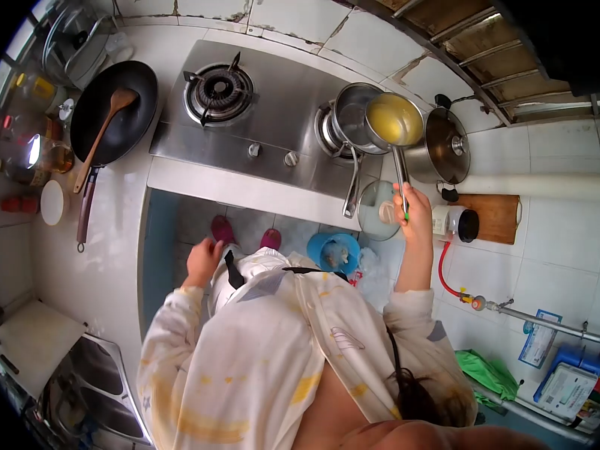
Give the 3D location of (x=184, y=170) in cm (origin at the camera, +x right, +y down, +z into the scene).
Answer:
(-30.8, -14.2, 54.6)

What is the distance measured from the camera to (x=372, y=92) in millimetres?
523

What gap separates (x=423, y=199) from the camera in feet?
1.29

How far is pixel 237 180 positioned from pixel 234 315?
40.1 centimetres

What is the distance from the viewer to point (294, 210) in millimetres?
641

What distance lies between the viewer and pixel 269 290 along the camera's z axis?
345mm

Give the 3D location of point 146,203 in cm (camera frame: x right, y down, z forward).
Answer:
(-43.4, -5.9, 54.3)

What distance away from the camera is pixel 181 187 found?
548 mm

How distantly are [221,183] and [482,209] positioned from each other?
89.5cm

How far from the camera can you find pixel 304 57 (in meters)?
0.60

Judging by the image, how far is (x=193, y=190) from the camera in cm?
56.0

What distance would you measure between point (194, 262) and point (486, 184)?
93.4 centimetres

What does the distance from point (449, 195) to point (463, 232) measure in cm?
13.4

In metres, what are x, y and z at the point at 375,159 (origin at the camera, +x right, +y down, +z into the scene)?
(0.248, -0.217, 0.714)

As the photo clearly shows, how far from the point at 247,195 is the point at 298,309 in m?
0.37

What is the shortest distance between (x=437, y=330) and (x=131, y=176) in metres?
0.80

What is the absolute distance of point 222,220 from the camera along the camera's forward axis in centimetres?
128.6

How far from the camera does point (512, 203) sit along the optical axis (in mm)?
549
